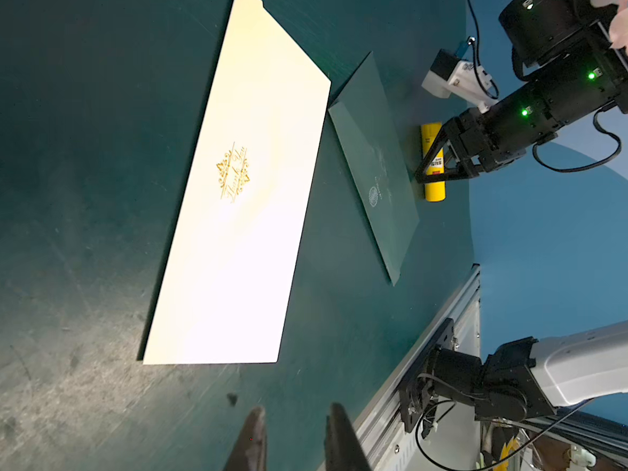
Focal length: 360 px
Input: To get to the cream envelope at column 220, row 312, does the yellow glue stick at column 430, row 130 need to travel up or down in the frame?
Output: down
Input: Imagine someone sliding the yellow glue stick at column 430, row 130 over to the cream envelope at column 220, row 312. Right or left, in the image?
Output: left
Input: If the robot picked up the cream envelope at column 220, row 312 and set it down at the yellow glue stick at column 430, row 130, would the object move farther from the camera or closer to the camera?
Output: farther
